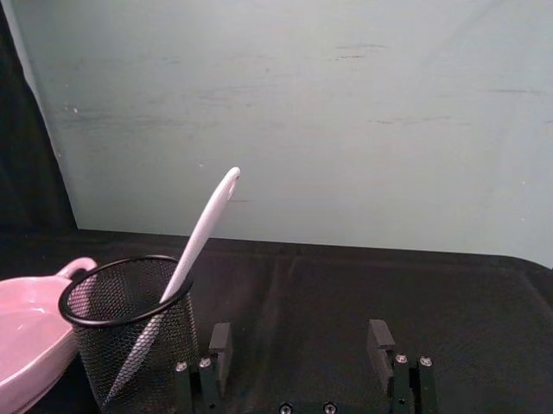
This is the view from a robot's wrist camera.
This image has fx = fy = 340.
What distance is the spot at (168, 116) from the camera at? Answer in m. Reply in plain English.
The spot at (168, 116) has a depth from the camera of 0.811 m.
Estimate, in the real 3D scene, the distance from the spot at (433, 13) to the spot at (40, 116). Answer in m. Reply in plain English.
Taking depth into account, the spot at (433, 13) and the spot at (40, 116) are 0.932 m apart.
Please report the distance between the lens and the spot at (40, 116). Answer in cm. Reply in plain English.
In camera coordinates, the spot at (40, 116) has a depth of 85.9 cm.
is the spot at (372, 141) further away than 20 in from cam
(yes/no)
yes
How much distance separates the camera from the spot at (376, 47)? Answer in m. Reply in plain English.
In camera coordinates, the spot at (376, 47) has a depth of 0.667 m.
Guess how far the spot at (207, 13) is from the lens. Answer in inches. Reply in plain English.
From where the picture was taken, the spot at (207, 13) is about 27.9 in away.
